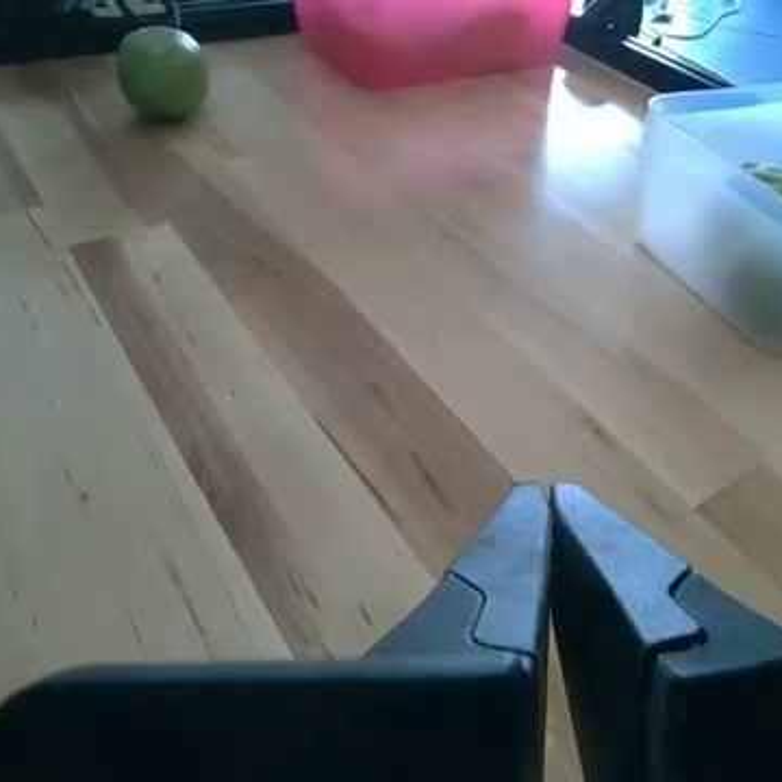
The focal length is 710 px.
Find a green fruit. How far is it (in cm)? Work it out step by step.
Position in the image: (161, 68)
Opposite edges: (118, 73), (207, 73)
Size in pixels = 207 − 118 = 89 px
True size ≈ 4.6 cm
Depth = focal length × true size ÷ size in pixels = 710 × 4.6 ÷ 89 = 36.7 cm
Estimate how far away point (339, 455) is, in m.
0.240
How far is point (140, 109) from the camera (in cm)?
39.4
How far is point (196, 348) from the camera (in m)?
0.270
